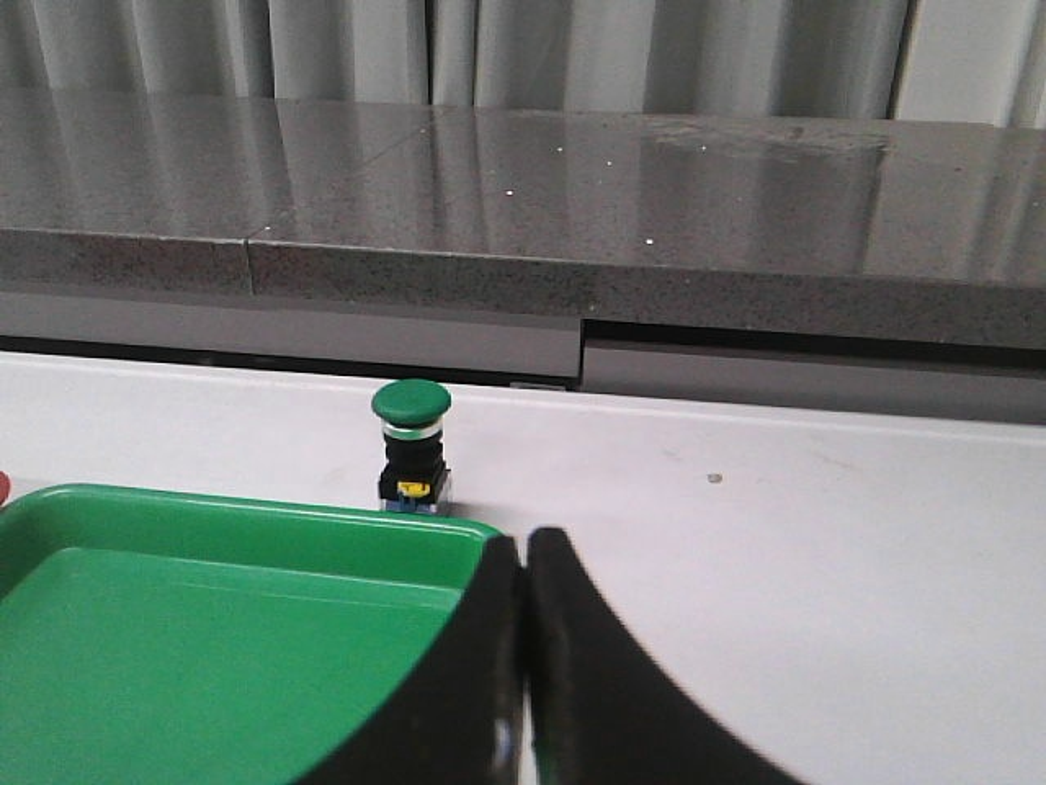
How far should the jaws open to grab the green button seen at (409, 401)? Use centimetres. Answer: 3.7 cm.
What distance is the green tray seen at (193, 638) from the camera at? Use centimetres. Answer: 35.0 cm.
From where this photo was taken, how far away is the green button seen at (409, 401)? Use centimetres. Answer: 38.7 cm.
